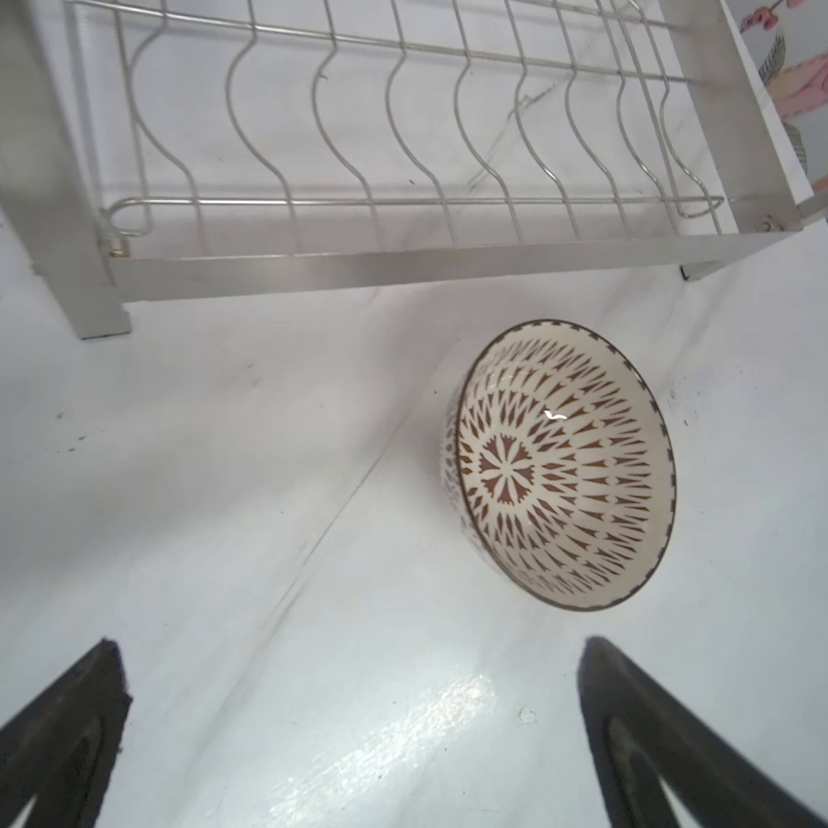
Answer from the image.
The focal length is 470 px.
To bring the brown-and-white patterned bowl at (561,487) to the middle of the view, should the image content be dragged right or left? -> Left
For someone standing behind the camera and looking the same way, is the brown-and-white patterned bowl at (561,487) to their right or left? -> Right
